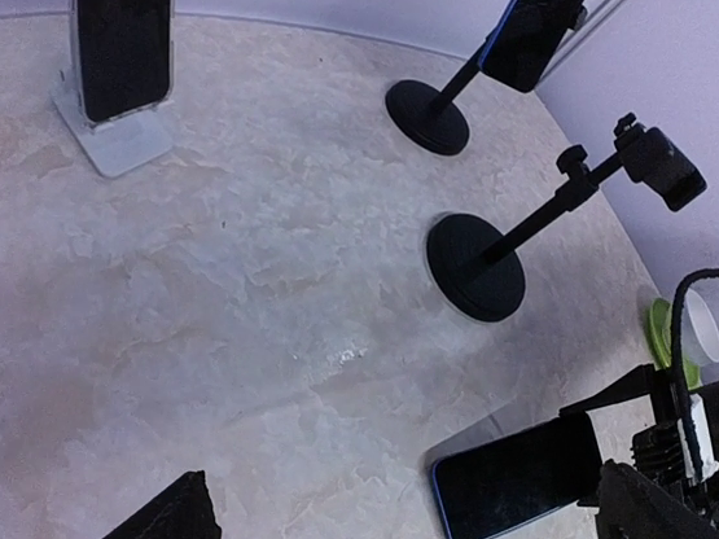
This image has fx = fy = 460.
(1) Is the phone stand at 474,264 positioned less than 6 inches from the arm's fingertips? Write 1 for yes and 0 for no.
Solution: 0
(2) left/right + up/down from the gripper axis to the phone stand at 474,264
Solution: 2.7 inches to the right; 3.5 inches down
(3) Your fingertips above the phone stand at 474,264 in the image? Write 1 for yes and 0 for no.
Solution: 0
